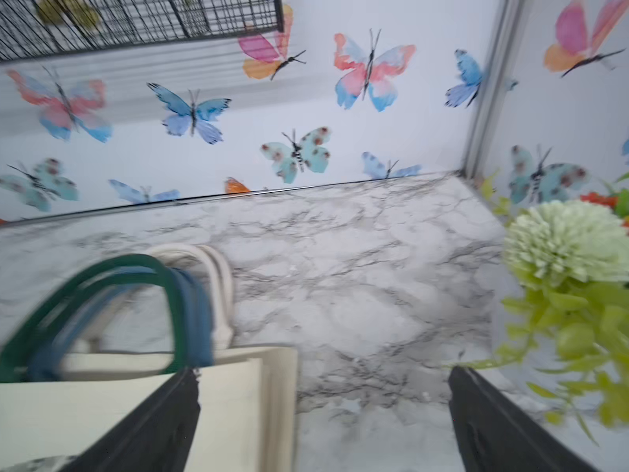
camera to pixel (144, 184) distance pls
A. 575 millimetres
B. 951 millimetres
A.

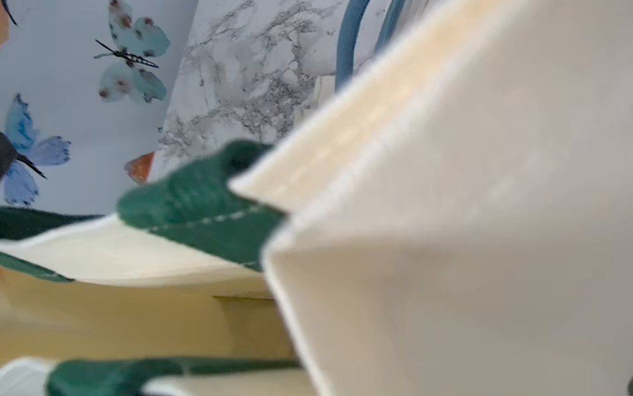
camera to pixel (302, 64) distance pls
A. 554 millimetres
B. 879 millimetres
A.

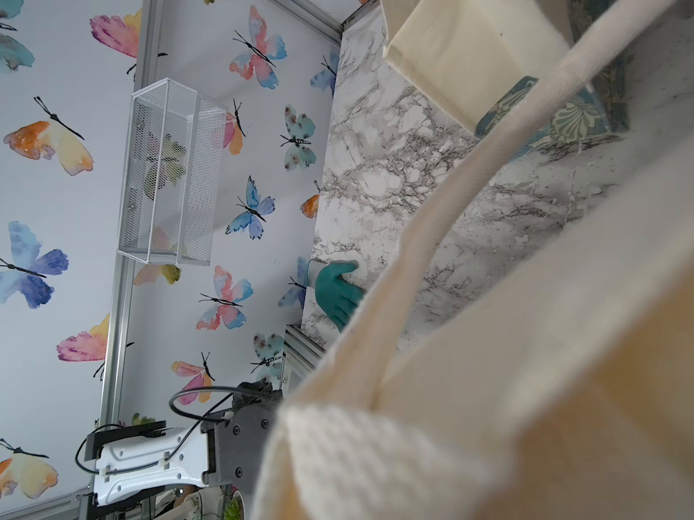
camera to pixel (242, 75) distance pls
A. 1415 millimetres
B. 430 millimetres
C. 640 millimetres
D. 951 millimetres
C.

